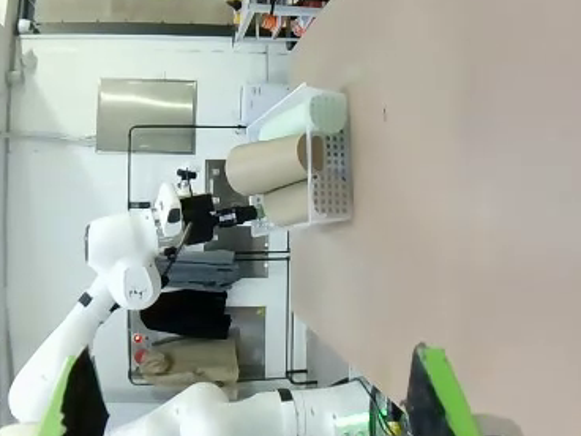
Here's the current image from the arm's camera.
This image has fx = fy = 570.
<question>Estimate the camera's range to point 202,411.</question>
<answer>about 1.036 meters</answer>
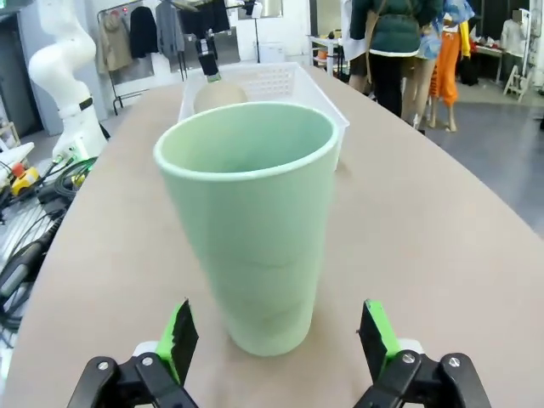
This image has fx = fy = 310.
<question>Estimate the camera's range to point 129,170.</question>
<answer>about 0.463 meters</answer>
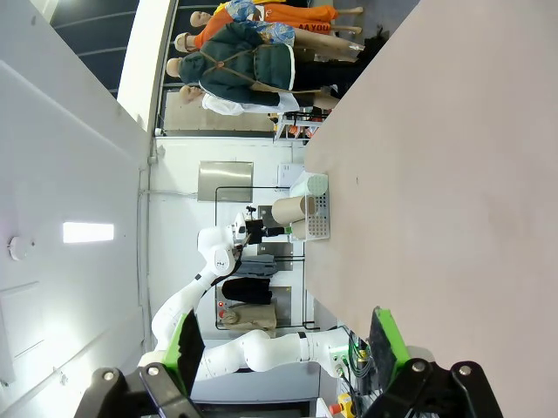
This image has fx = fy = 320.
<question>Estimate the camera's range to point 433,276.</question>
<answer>about 0.405 meters</answer>
